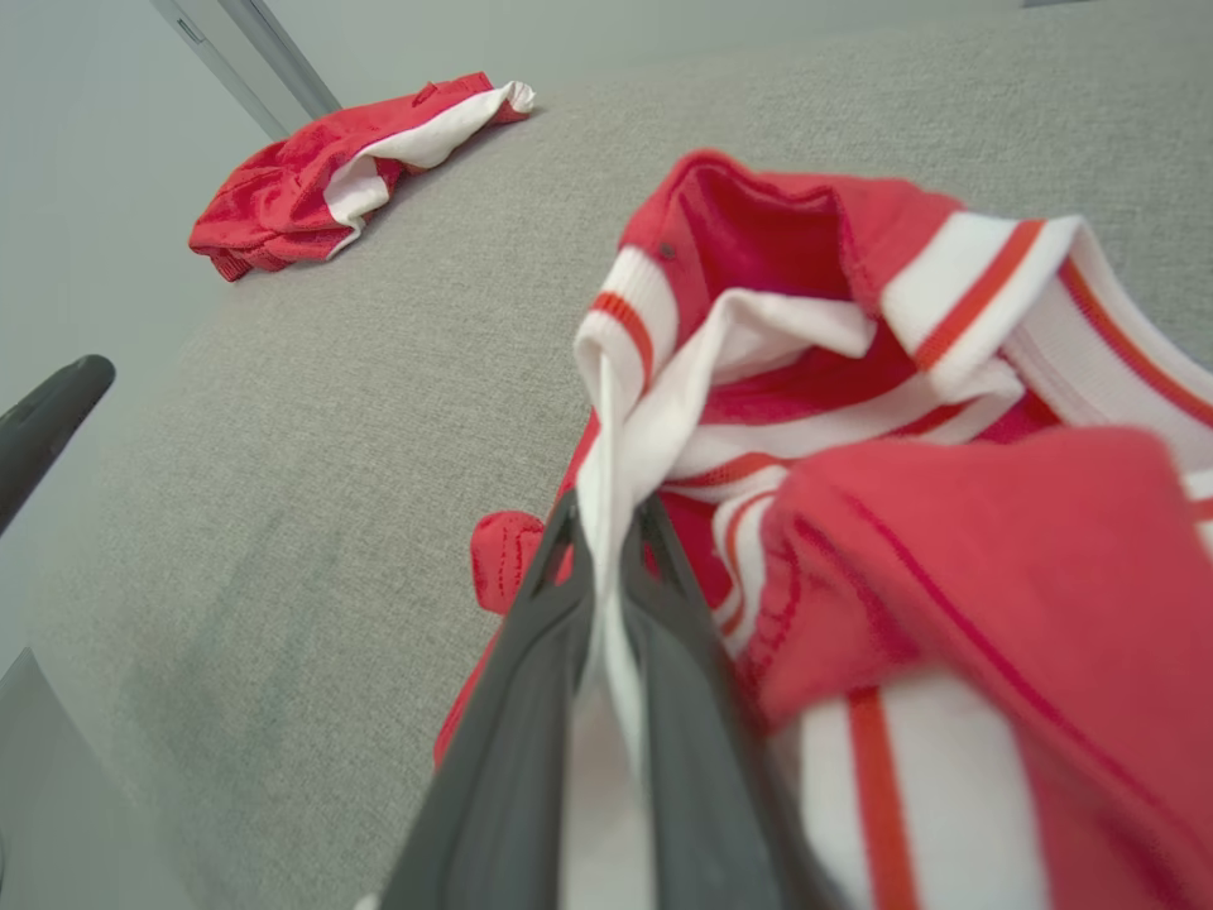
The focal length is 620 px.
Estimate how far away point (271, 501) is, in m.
0.296
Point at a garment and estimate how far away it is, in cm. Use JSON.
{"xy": [300, 229], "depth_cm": 39.2}
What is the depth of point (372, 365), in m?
0.311
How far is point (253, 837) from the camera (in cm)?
22.0
